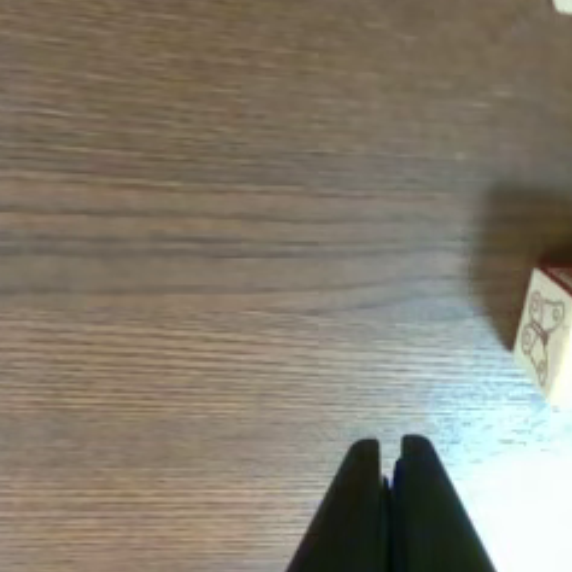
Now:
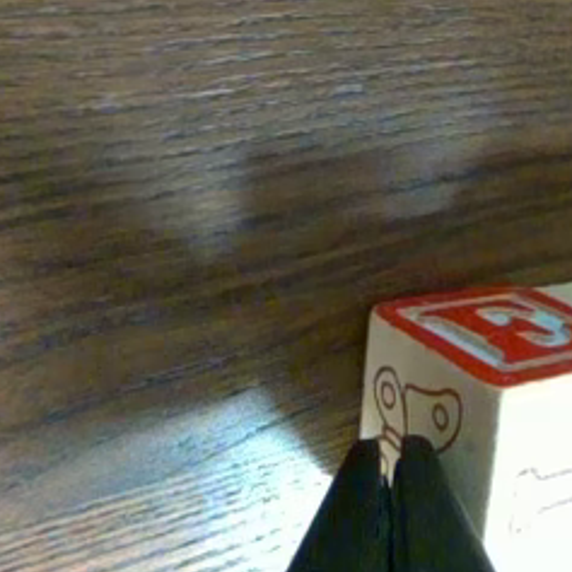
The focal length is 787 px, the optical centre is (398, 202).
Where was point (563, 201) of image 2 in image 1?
out of view
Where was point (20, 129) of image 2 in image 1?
[432, 161]
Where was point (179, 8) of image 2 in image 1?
[500, 124]
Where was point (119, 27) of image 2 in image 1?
[475, 128]
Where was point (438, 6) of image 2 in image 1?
out of view
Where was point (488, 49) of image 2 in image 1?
out of view
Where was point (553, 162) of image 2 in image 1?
out of view
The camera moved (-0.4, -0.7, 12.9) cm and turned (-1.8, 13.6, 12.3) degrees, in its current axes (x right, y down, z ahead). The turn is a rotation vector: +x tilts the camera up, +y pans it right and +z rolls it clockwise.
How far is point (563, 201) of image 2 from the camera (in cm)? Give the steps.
Same point in image 1: out of view, so can't triangulate
Depth by eye ≈ 13.0 cm
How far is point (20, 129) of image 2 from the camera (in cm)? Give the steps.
Same point in image 1: (432, 161)
Lens distortion: small
With the camera's turn undone = (432, 161) rotated by (1.8, -13.6, -12.3) degrees = (232, 149)
Parallax in x = 232 − 20 = 212 px
Pixels from centre = 232 − 398 = -166 px
Depth = (focal length × move right − pixels from centre × move ahead) ÷ parallax = (787 × (-0.4) − (-166) × 12.9) ÷ 212 = (-314.8 − (-2141.4)) ÷ 212 = 1826.6 ÷ 212 = 8.6 cm
